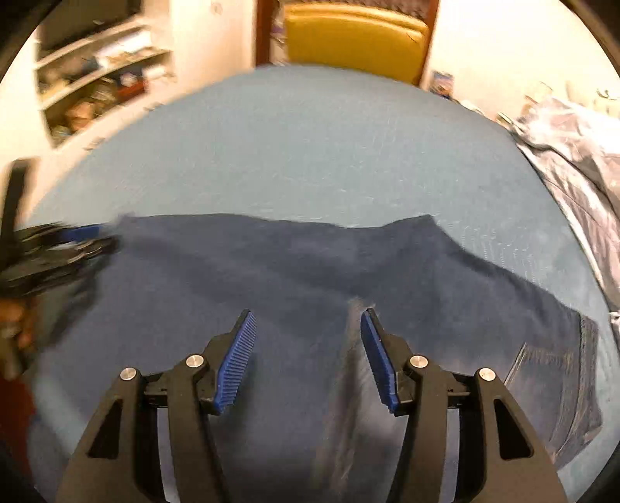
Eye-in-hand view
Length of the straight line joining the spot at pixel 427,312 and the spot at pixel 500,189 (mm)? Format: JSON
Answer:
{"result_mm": 411}
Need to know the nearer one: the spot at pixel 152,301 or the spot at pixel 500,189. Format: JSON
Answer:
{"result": "spot at pixel 152,301"}
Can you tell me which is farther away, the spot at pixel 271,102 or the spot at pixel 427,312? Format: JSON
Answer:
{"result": "spot at pixel 271,102"}
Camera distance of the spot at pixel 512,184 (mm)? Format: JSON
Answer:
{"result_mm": 409}
